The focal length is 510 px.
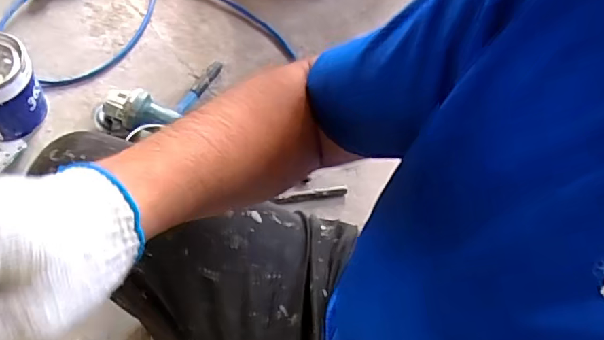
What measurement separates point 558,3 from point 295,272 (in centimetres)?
33.8

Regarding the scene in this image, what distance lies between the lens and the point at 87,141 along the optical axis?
0.49 m

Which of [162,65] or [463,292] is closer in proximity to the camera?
[463,292]

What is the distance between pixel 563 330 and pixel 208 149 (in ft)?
0.61

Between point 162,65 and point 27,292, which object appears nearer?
point 27,292

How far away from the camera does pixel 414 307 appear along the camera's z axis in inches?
12.34

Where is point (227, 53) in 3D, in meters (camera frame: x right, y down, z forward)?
(-0.172, -0.264, 1.147)

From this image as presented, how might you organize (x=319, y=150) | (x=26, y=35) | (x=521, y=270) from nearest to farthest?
1. (x=521, y=270)
2. (x=319, y=150)
3. (x=26, y=35)

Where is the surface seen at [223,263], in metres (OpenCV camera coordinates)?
(-0.075, 0.089, 0.480)

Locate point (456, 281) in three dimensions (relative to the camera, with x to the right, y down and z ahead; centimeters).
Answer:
(7.8, 5.7, 27.8)

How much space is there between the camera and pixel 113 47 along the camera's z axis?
1.11m

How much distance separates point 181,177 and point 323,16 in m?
1.07

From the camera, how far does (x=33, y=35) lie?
3.556 feet

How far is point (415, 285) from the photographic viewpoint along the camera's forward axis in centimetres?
31.1

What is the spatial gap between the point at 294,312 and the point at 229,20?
2.897 ft

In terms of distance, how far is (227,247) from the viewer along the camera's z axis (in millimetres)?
484

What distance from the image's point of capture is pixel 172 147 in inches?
10.80

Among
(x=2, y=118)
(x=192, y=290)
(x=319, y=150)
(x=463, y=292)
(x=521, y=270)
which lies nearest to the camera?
(x=521, y=270)

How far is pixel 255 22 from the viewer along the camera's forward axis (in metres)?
1.22

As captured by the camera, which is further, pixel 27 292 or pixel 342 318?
pixel 342 318

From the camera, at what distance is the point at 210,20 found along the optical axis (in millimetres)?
1187

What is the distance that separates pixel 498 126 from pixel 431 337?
0.13 m

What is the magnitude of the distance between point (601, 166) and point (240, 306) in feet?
1.11
